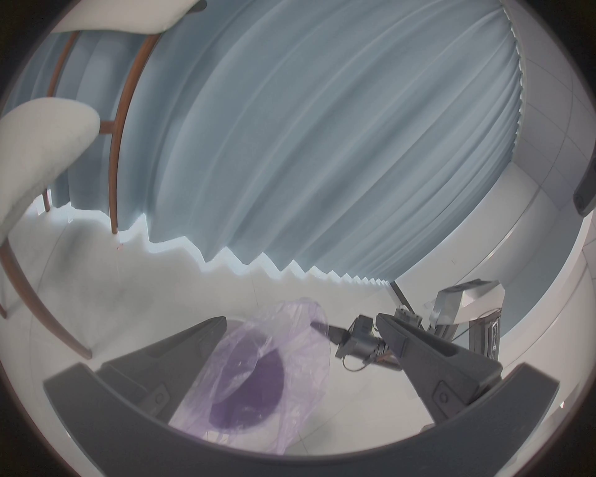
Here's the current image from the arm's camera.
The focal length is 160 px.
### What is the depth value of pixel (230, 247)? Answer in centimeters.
I'd say 67.9cm.

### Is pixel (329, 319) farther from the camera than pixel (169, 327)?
yes

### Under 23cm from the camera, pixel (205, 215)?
no

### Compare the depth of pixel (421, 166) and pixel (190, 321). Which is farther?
I think pixel (421, 166).

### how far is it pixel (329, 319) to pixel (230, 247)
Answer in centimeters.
Looks like 65.7cm.

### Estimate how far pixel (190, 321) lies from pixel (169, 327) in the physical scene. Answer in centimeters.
Somewhere around 7.1cm.

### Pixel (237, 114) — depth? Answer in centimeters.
I'd say 33.4cm.

